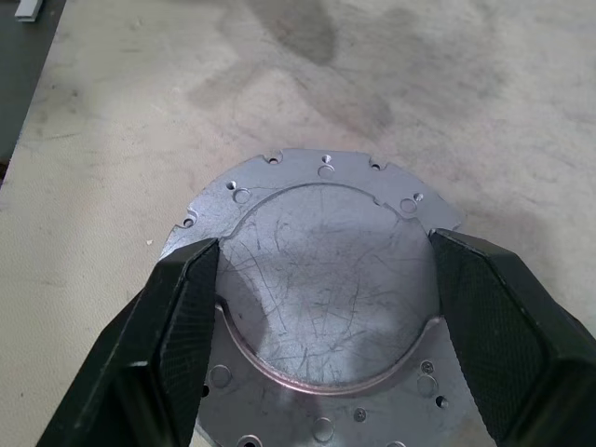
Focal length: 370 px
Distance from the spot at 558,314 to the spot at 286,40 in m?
~0.175 m
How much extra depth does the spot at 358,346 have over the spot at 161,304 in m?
~0.023 m
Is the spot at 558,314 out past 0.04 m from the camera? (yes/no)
yes
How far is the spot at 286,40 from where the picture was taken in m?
~0.189 m
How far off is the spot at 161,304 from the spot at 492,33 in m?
~0.225 m
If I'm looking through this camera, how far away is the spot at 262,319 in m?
~0.093 m
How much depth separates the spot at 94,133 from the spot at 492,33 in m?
~0.047 m
